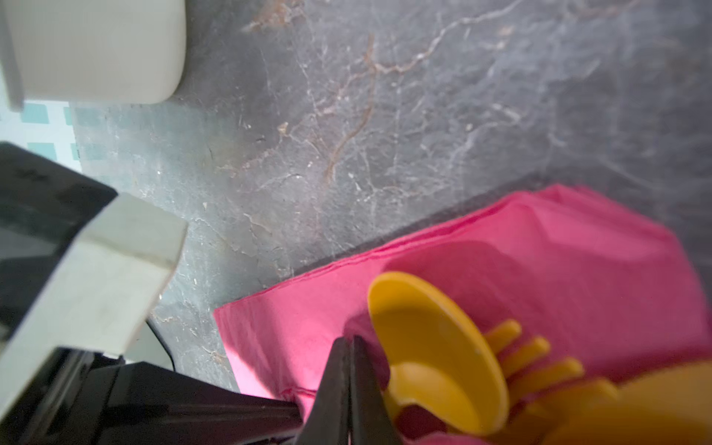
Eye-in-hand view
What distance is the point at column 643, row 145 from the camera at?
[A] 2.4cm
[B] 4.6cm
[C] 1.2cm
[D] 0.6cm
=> B
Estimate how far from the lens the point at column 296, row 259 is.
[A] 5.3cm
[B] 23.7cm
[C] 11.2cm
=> C
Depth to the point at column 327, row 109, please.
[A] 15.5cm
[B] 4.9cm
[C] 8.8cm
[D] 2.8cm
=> C
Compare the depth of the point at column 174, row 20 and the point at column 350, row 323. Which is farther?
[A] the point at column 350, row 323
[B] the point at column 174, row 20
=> B
